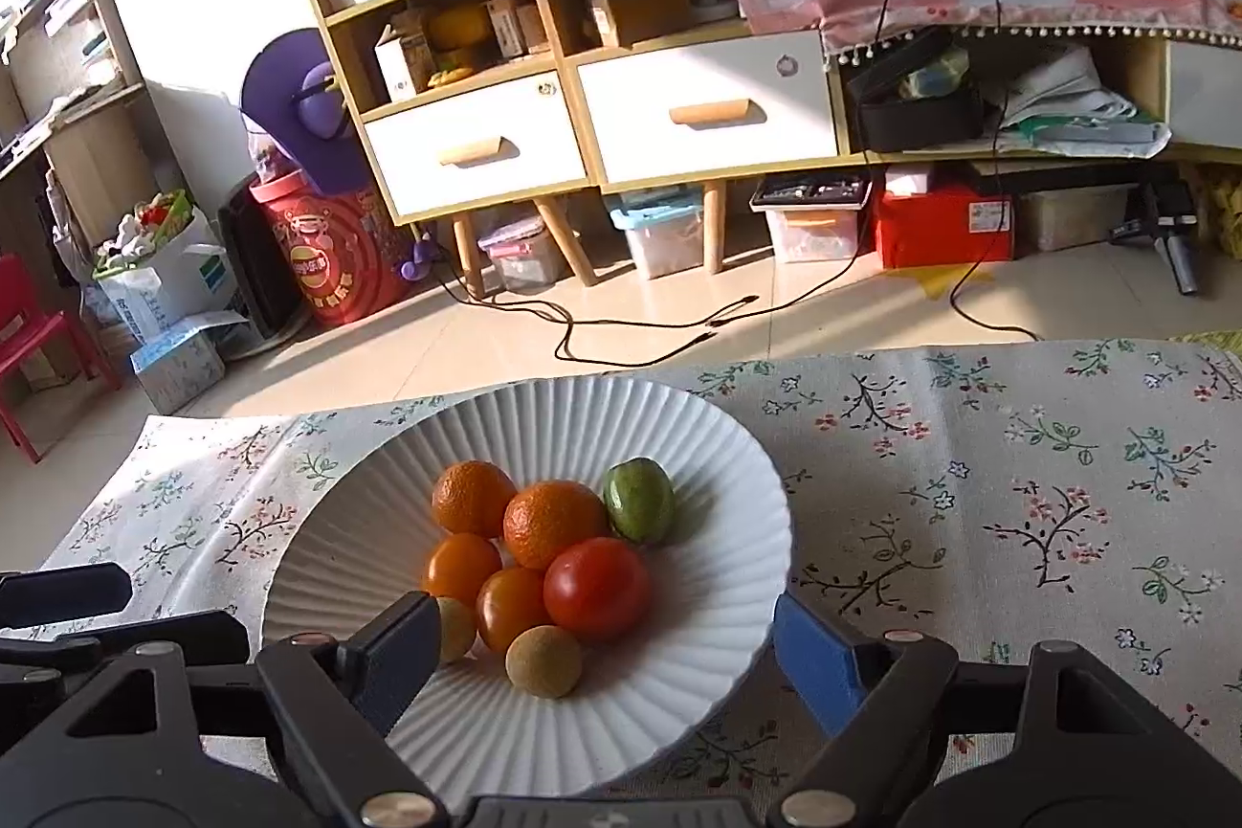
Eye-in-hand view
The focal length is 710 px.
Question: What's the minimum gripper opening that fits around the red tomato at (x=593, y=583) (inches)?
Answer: About 1.4 in.

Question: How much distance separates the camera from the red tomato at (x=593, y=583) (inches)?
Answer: About 9.0 in.

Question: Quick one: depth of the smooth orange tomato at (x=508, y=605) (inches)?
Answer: About 9.6 in.

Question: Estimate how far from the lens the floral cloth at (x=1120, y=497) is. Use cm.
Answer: About 23.0 cm.

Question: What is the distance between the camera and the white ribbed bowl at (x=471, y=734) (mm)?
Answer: About 214 mm.

